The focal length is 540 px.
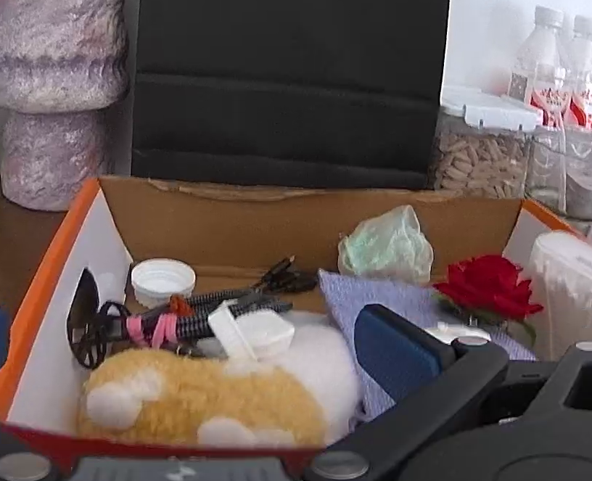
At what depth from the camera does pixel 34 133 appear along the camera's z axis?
16.37 inches

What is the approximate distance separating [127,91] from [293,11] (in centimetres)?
16.2

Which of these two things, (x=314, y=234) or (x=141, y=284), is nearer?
(x=141, y=284)

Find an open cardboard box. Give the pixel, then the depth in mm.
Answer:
[72, 263], 254 mm

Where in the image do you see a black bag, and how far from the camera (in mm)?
[293,16], 406 mm

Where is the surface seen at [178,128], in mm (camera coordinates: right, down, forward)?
(-96, -92, 429)

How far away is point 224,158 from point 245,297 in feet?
0.628

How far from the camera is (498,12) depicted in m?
0.526

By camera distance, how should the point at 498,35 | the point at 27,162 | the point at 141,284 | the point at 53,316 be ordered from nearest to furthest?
the point at 53,316, the point at 141,284, the point at 27,162, the point at 498,35

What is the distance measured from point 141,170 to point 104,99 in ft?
0.221

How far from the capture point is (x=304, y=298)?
37.1 centimetres

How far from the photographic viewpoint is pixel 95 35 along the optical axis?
392mm

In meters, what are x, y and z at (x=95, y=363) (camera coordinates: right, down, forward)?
(-0.090, 0.059, 0.235)

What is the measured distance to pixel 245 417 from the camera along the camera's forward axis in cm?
18.6

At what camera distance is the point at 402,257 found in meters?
0.343

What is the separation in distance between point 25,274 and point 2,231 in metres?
0.076

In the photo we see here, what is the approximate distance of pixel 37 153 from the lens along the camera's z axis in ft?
1.388

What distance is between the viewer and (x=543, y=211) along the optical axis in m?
0.384

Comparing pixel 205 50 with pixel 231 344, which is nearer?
pixel 231 344
